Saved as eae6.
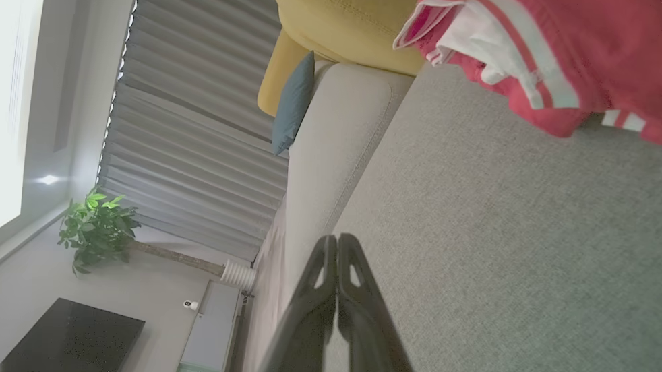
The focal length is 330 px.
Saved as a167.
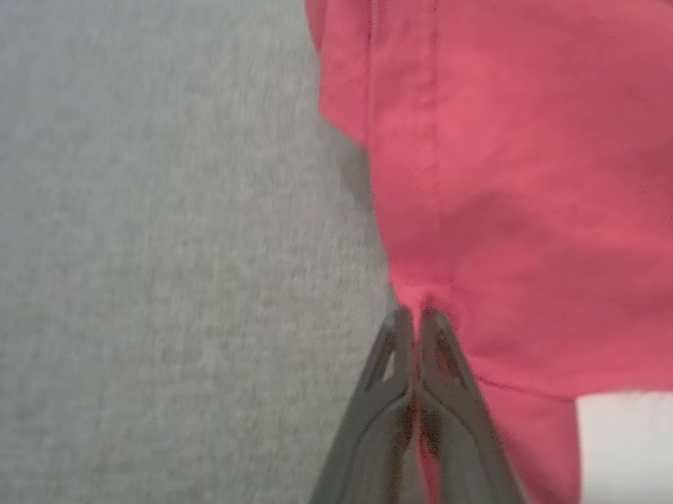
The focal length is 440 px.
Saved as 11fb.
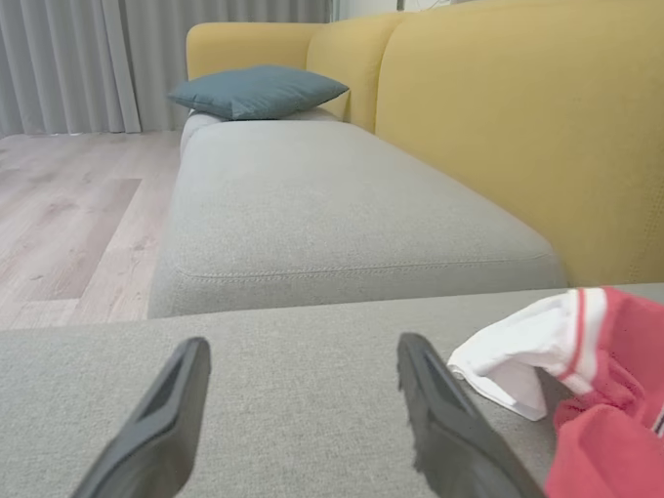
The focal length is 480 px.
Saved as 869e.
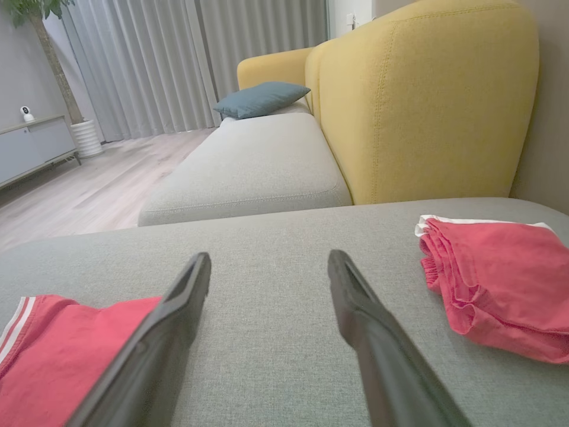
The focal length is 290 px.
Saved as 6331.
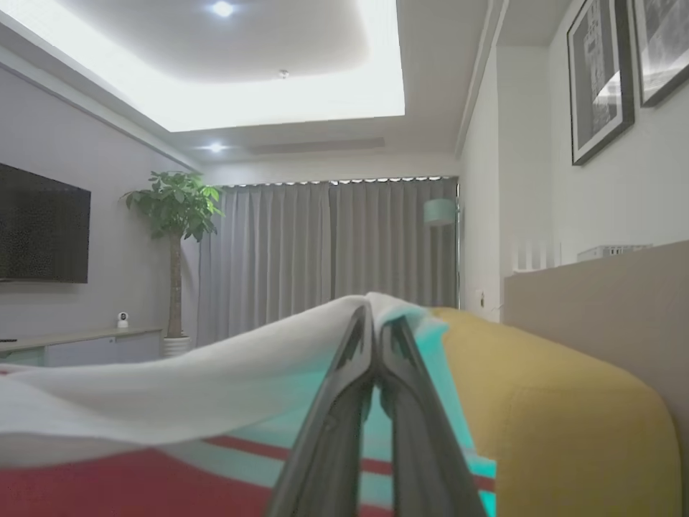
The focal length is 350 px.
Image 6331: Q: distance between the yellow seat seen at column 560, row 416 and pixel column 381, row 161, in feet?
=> 12.3
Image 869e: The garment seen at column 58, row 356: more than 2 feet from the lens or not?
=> No
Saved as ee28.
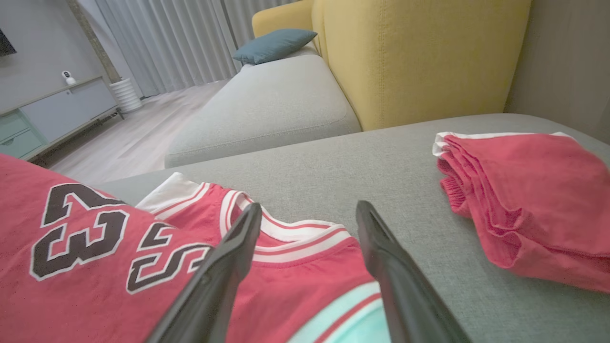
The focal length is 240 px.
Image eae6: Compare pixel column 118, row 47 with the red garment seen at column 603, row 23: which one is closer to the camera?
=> red garment seen at column 603, row 23
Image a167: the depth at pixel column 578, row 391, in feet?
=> 0.3
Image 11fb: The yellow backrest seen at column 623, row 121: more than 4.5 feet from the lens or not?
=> No
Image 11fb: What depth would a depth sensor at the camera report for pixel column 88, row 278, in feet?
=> 4.1
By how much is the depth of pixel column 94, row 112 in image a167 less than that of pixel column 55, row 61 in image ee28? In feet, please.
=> 6.9
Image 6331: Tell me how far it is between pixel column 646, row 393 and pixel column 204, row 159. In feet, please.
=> 15.4
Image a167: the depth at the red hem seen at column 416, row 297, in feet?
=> 0.3
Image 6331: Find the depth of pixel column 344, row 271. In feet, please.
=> 13.1
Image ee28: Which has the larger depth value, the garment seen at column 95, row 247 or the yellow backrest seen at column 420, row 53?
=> yellow backrest
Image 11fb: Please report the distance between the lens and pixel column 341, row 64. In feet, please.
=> 6.3
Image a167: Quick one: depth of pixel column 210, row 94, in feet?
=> 0.5
